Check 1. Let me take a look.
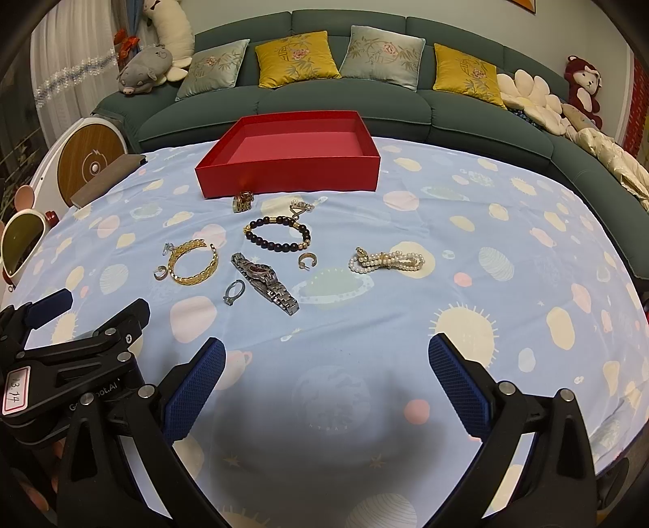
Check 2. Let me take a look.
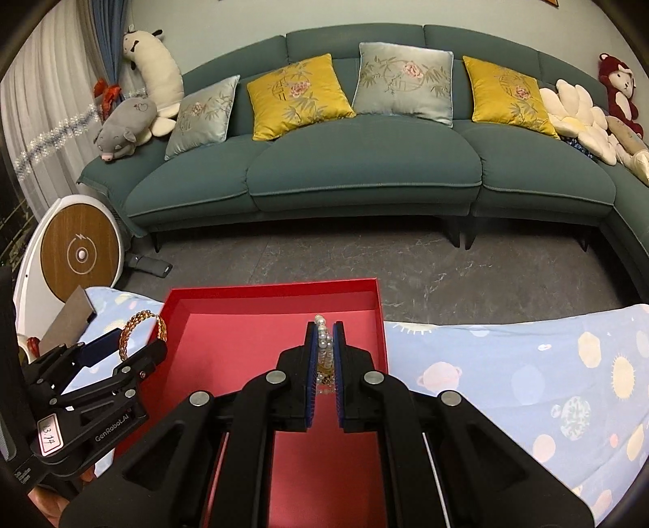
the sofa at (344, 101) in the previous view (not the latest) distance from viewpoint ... 82.0 cm
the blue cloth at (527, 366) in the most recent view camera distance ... 17.0 cm
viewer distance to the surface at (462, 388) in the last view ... 17.8 cm
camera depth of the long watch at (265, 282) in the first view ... 21.6 cm
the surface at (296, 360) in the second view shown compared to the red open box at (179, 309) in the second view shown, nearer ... the surface at (296, 360) in the second view shown
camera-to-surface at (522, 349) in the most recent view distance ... 18.4 cm
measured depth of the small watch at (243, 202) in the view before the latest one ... 29.1 cm
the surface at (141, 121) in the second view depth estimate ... 83.7 cm
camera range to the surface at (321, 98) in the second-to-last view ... 82.9 cm
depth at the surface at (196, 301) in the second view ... 27.1 cm
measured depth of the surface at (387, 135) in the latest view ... 68.2 cm
